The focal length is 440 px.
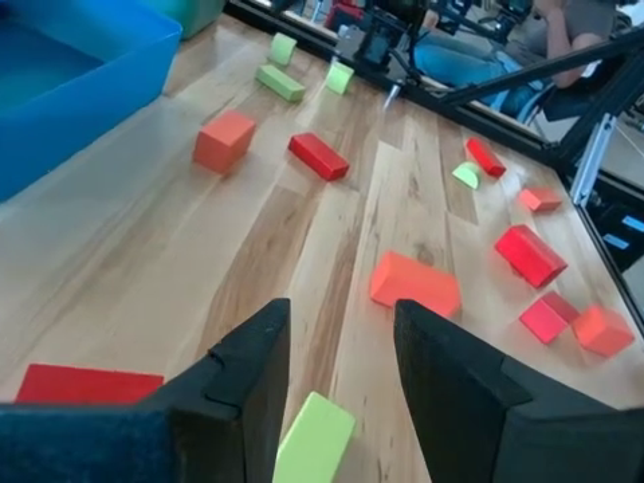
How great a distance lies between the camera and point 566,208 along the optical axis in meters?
0.637

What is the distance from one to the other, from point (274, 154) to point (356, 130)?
15.8cm

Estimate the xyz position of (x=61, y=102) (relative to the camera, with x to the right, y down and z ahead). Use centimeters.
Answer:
(-16.5, -8.8, 26.9)

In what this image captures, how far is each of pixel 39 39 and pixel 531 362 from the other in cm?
54.3

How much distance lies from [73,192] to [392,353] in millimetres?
250

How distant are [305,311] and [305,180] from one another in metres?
0.161

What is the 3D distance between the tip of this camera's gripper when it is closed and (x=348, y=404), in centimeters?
17.4

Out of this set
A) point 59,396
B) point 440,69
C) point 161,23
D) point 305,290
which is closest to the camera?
point 59,396

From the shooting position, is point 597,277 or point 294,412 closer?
point 294,412

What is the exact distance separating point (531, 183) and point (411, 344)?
2.139 feet

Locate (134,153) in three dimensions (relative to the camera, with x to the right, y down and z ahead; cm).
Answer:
(-15.4, -7.2, 35.3)

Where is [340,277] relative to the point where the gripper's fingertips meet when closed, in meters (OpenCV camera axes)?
(0.007, 0.008, 0.232)

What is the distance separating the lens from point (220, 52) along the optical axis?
573 millimetres

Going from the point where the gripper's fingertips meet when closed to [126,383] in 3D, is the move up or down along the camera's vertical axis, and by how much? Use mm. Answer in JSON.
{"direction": "down", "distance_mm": 48}

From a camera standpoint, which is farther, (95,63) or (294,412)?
(95,63)

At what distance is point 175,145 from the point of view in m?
0.382

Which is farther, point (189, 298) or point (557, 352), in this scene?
point (557, 352)

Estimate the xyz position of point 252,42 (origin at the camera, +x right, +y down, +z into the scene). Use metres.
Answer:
(-0.104, -0.299, 0.650)

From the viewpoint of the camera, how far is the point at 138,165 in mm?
344

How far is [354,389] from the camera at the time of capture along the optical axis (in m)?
0.273

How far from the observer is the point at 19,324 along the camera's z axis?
22.2 cm

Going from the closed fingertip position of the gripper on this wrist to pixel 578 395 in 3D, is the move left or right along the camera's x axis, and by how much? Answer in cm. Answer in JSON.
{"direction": "right", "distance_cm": 3.0}

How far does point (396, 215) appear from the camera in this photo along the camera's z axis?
0.441 m

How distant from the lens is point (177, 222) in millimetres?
317

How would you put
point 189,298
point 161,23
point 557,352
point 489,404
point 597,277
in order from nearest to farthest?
point 489,404, point 189,298, point 557,352, point 161,23, point 597,277

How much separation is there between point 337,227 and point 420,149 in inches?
10.17

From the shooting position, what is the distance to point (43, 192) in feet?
0.938
